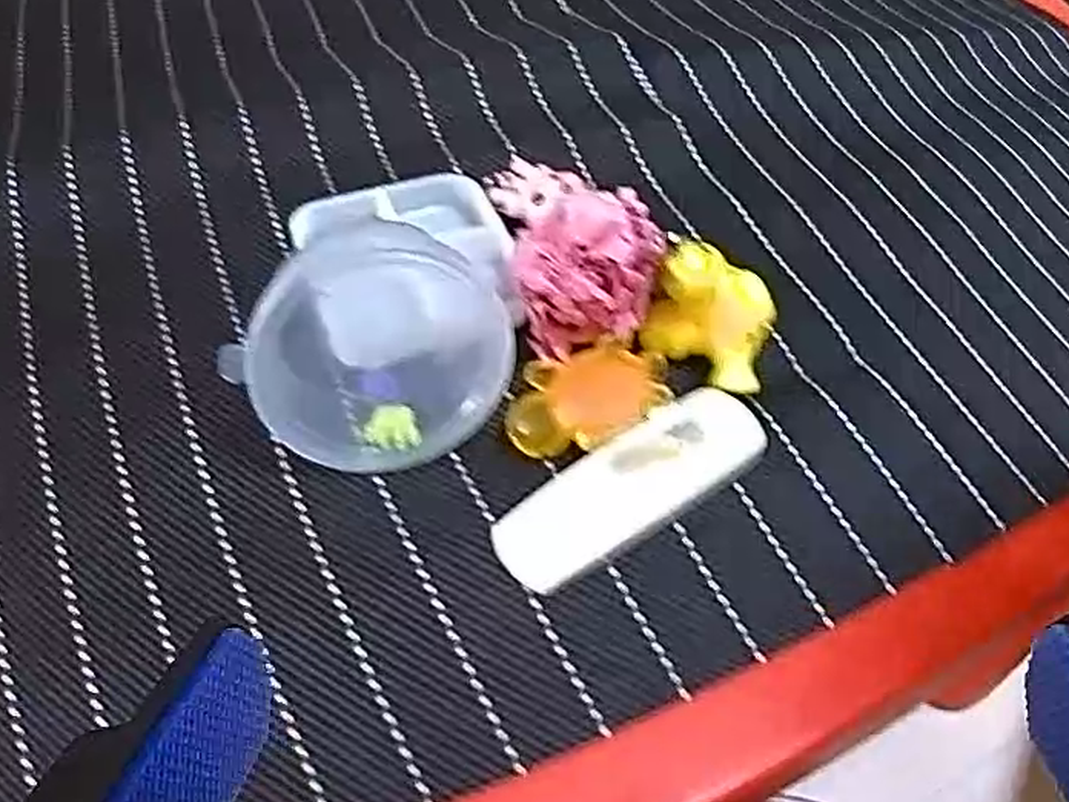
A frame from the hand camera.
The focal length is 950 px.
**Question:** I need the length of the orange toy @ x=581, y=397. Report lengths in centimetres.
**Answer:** 4.2 cm.

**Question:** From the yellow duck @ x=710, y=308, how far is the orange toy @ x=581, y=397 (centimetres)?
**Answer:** 4.2 cm.

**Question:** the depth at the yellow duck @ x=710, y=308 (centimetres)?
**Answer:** 24.7 cm.

